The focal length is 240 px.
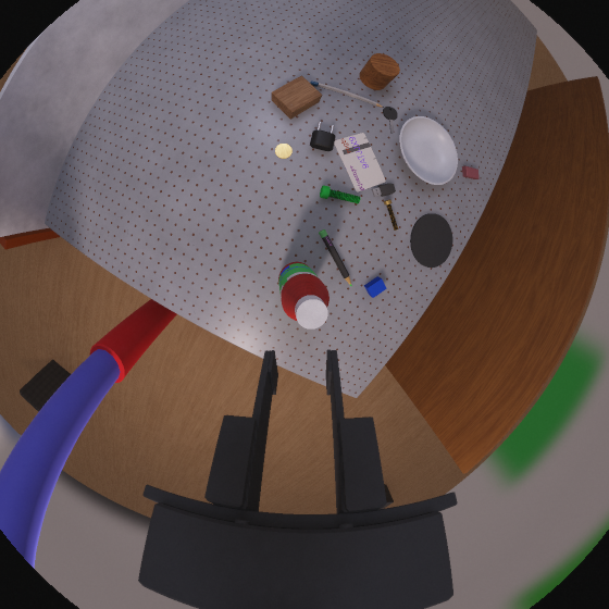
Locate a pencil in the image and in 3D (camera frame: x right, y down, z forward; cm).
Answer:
[335, 256], at (4.5, -7.0, 33.4)

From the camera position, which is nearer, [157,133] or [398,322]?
[157,133]

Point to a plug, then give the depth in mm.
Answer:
(384, 189), 311 mm

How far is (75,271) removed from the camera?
2.888 ft

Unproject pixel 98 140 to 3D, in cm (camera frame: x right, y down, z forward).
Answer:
(-34.5, -27.4, 21.4)

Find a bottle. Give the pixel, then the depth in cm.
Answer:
(303, 290), 23.4 cm

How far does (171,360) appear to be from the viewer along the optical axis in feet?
3.749

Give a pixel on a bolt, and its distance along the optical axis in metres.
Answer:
[337,195], 0.301 metres

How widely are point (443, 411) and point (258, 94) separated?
813 mm

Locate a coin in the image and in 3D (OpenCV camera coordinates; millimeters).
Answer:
(283, 150), at (-30, -215, 280)

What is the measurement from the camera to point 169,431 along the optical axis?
4.341 ft

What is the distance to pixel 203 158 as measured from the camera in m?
0.268

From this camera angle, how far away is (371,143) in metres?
0.290

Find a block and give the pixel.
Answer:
(375, 287)

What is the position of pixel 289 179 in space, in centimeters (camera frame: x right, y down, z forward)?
(-2.1, -17.4, 29.8)

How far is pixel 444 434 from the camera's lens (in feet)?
1.600

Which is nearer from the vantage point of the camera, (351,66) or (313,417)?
(351,66)

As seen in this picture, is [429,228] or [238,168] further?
[429,228]

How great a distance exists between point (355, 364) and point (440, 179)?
14.13 inches

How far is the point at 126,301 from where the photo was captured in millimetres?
997

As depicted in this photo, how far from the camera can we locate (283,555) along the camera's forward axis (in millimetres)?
41

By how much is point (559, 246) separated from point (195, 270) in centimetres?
88.2

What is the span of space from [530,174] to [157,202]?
1.143 m
